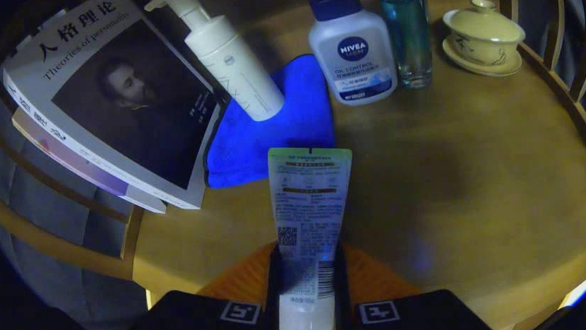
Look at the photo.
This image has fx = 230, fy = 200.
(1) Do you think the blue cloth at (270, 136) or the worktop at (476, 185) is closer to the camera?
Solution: worktop
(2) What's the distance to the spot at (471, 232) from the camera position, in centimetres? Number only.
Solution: 10.8
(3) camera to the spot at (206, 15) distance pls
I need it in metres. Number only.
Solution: 0.134
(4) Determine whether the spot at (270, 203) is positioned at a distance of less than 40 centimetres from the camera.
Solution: yes
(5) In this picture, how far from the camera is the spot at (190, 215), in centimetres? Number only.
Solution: 22.5
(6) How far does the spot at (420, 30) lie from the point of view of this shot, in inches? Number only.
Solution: 4.6
